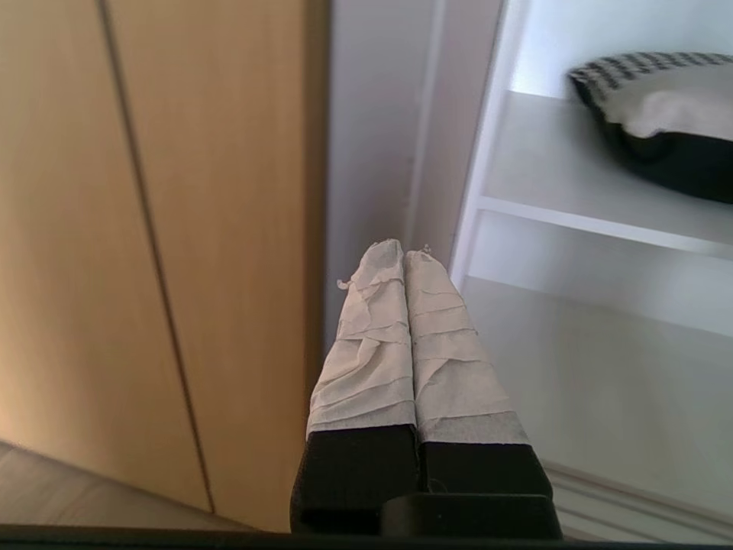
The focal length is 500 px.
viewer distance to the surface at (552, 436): 853 millimetres.
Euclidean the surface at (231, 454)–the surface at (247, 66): 510 millimetres.
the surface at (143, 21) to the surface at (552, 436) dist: 824 millimetres.
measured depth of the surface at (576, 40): 886 millimetres.
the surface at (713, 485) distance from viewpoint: 812 millimetres.
